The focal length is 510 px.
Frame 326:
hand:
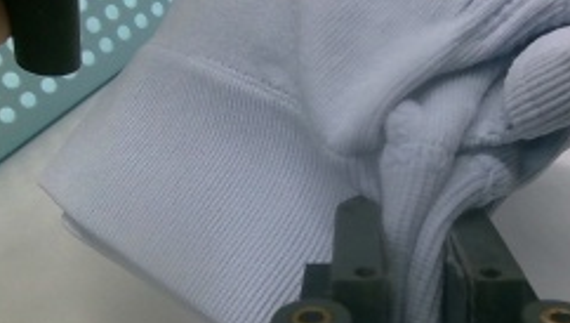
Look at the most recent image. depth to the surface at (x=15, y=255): 29 cm
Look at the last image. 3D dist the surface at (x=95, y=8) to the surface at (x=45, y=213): 13 cm
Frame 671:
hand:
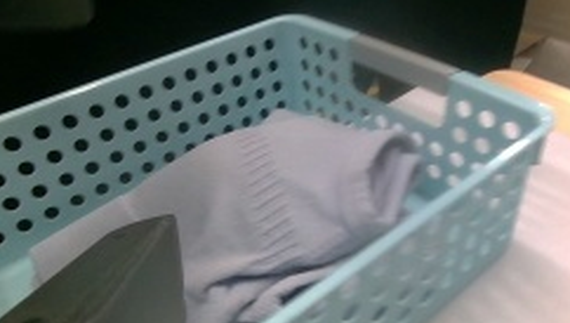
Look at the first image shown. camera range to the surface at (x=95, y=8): 35 cm
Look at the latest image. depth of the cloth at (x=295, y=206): 23 cm
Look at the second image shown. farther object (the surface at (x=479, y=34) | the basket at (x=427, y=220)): The surface at (x=479, y=34)
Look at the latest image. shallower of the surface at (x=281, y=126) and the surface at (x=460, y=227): The surface at (x=460, y=227)
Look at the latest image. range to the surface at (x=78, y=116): 31 cm
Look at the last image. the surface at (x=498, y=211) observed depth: 23 cm
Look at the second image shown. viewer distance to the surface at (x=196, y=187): 26 cm
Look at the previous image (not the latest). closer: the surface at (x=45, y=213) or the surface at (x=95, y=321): The surface at (x=95, y=321)
